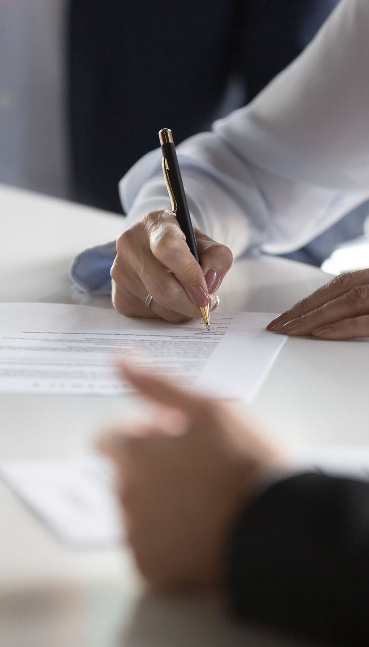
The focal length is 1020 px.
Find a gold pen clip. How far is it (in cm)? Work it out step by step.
Location: (168, 183)
Edge pixels: (163, 157), (175, 212)
Size in the image = sqrt((175 - 163)^2 + (212 - 157)^2) = 56 px
Physical size ≈ 3.7 cm
Distance from the camera = focal length * physical size / size in the image = 1020 * 3.7 / 56 = 67.4 cm
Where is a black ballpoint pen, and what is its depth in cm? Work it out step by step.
Location: (178, 200)
Edge pixels: (163, 128), (209, 328)
Size in the image = sqrt((209 - 163)^2 + (328 - 128)^2) = 205 px
Physical size ≈ 13.3 cm
Distance from the camera = focal length * physical size / size in the image = 1020 * 13.3 / 205 = 66.2 cm
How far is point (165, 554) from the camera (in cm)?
40.1
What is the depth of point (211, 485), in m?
0.410
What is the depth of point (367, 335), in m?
0.626
